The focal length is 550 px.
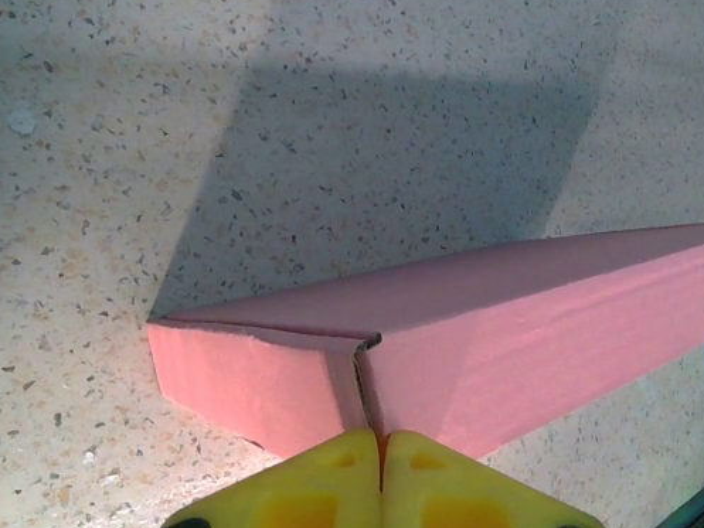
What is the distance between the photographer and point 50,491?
0.18m

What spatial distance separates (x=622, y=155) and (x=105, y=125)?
0.32 meters

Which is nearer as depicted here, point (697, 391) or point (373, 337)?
point (373, 337)

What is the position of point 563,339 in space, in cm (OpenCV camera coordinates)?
(4.7, 1.7, 12.0)

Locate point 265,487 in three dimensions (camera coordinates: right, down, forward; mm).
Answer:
(-11, 29, 72)

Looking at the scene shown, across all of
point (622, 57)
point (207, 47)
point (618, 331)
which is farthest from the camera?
point (622, 57)

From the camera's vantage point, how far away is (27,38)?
6.88 inches

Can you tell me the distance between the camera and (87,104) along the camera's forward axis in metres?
0.18

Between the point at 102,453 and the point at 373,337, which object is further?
the point at 102,453

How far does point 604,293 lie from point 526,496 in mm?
73

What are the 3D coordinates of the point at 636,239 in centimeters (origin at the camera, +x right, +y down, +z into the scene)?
(9.7, -0.8, 18.4)

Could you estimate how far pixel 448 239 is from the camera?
276mm

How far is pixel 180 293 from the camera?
0.20m

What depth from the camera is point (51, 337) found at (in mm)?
178

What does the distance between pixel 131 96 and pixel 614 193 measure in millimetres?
304

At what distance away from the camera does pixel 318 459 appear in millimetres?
80

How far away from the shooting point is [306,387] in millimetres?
107

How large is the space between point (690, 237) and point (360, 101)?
14.4 centimetres

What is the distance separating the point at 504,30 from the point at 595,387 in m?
0.24

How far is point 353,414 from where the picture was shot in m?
0.10

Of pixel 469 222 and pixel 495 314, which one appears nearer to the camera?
pixel 495 314

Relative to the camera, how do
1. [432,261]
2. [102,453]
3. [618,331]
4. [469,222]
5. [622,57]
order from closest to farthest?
[618,331], [102,453], [432,261], [469,222], [622,57]

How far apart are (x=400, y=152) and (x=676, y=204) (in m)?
0.27
